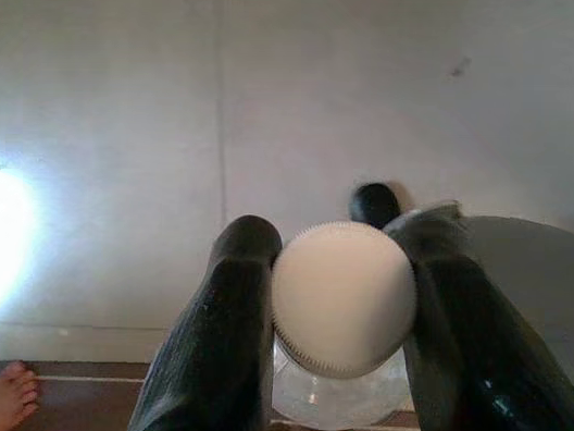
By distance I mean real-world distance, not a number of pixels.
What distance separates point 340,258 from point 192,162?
0.58 meters

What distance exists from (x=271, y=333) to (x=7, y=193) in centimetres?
75.1

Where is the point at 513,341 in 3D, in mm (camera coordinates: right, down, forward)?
(32, 18, 60)

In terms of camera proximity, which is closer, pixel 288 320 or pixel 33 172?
pixel 288 320

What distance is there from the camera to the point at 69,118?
0.64 m

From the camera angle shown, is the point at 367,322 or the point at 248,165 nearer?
the point at 367,322

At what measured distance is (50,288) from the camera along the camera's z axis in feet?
2.28

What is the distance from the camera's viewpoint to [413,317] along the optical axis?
78 mm

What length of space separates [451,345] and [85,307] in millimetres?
718

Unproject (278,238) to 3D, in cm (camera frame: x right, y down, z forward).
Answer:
(-0.2, 0.5, 9.4)

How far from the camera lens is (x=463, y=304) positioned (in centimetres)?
6.7

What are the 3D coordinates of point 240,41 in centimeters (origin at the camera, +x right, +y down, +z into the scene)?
(-6.1, -23.0, 59.3)

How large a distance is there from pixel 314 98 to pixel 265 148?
0.312 feet

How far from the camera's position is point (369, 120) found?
59.0 cm

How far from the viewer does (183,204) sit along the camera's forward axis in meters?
0.65

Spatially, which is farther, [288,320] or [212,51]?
[212,51]

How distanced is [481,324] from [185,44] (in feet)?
2.03

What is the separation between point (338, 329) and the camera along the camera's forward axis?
0.08 metres

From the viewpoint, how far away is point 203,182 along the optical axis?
2.090ft

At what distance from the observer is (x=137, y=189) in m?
0.65

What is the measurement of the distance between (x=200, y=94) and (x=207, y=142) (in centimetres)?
6.6
